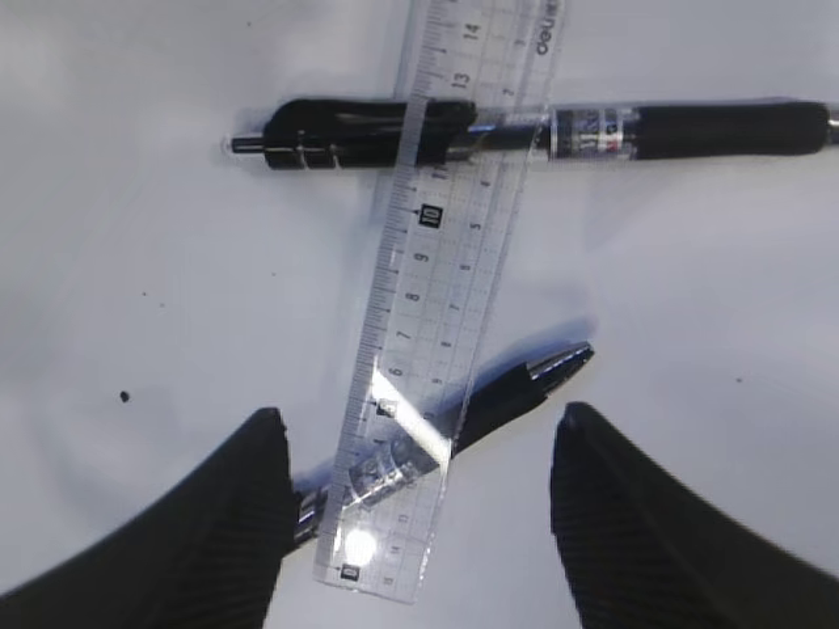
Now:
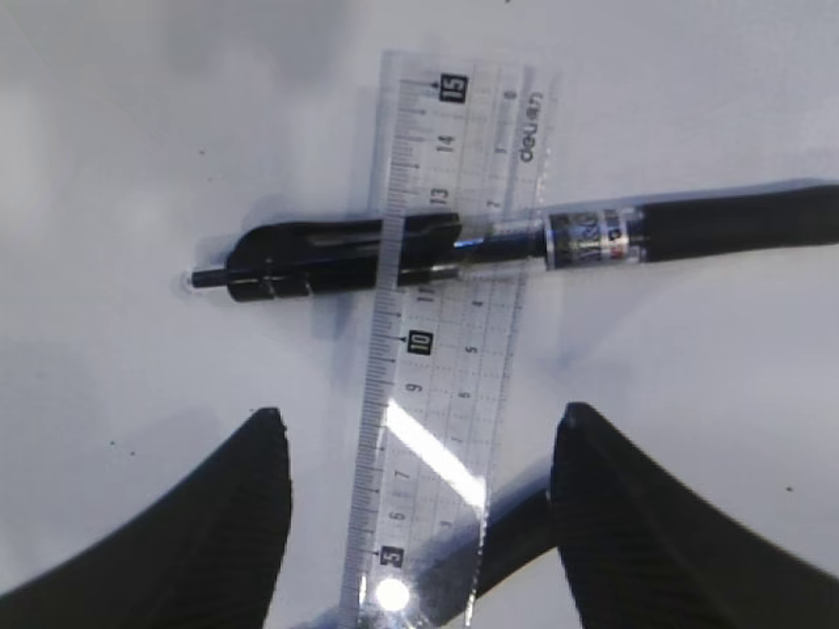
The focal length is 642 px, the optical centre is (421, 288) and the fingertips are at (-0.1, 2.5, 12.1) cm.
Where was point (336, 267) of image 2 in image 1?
[362, 143]
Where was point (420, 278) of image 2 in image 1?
[435, 160]
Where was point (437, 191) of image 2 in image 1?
[459, 76]
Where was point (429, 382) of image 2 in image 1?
[435, 253]
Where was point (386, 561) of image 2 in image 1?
[382, 411]
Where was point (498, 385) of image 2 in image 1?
[496, 261]
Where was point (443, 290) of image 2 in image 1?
[456, 169]
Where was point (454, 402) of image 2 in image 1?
[455, 273]
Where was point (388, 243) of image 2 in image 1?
[411, 121]
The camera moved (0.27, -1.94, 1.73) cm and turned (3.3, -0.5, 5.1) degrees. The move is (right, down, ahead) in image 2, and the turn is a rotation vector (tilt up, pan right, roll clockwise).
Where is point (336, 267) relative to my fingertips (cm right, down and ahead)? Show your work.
In image 1: (362, 143)
Lens distortion: small
With the camera's turn undone = (362, 143) rotated by (-3.3, 0.5, -5.1) degrees = (357, 187)
Disparity in y = 187 - 267 = -80 px
Pixels from centre = 187 - 288 = -101 px
Depth = (focal length * move down - pixels from centre * move ahead) / disparity = (642 * (-1.94) - (-101) * 1.73) / (-80) = (-1245.48 - (-174.73)) / (-80) = -1070.75 / (-80) = 13.4 cm
Right of the camera = (x - centre x) * depth / focal length = (336 - 421) * 13.4 / 642 = -1.8 cm
Down from the camera = (y - centre y) * depth / focal length = (267 - 288) * 13.4 / 642 = -0.4 cm
From the fingertips = (right, down, depth) - fingertips = (-1.8, -0.4, 13.4) - (-0.1, 2.5, 12.1) = (-1.7, -2.9, 1.3) cm
Is that point where the fingertips would close? no
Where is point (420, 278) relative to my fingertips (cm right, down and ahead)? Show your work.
In image 1: (435, 160)
Lens distortion: small
With the camera's turn undone = (435, 160) rotated by (-3.3, 0.5, -5.1) degrees = (431, 197)
Disparity in y = 197 - 278 = -81 px
Pixels from centre = 197 - 288 = -91 px
Depth = (focal length * move down - pixels from centre * move ahead) / disparity = (642 * (-1.94) - (-91) * 1.73) / (-81) = (-1245.48 - (-157.43)) / (-81) = -1088.05 / (-81) = 13.4 cm
Right of the camera = (x - centre x) * depth / focal length = (420 - 421) * 13.4 / 642 = 0.0 cm
Down from the camera = (y - centre y) * depth / focal length = (278 - 288) * 13.4 / 642 = -0.2 cm
From the fingertips = (right, down, depth) - fingertips = (0.0, -0.2, 13.4) - (-0.1, 2.5, 12.1) = (0.1, -2.7, 1.3) cm
Is that point where the fingertips would close? no
